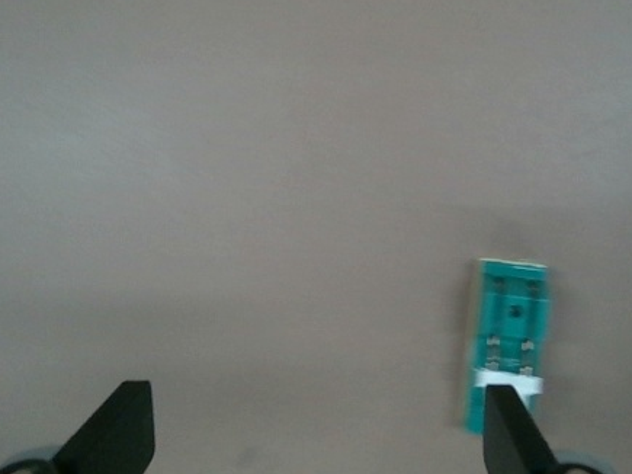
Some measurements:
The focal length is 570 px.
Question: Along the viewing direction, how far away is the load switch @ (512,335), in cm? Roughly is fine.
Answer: 36 cm

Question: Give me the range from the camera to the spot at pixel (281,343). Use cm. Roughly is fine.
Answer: 44 cm

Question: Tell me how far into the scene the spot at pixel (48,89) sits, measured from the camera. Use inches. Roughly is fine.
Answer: 18 in

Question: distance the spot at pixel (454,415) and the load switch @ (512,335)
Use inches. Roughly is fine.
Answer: 4 in

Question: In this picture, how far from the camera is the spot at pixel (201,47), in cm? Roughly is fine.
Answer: 44 cm

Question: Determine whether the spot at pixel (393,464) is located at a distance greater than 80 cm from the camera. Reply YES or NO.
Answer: NO

